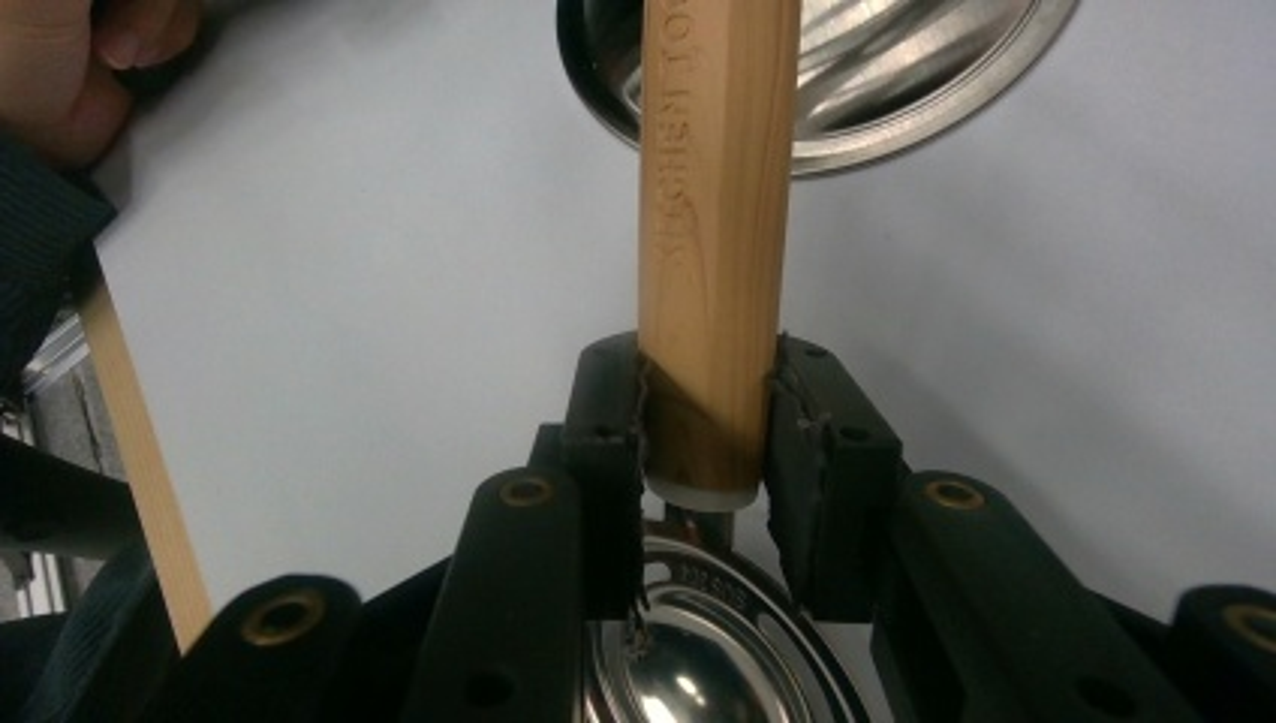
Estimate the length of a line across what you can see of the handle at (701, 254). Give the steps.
Actual size ≈ 2.0 cm
Edges: (638, 254), (780, 256)
Size in the image = sqrt((780 - 638)^2 + (256 - 254)^2) = 142 px
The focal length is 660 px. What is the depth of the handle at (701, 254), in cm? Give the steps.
Depth = focal length * actual size / size in the image = 660 * 2.0 / 142 = 9.3 cm
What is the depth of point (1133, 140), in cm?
14.6
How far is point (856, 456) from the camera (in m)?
0.075
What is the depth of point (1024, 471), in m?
0.134
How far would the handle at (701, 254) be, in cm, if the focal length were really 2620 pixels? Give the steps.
Depth = focal length * actual size / size in the image = 2620 * 2.0 / 142 = 36.9 cm
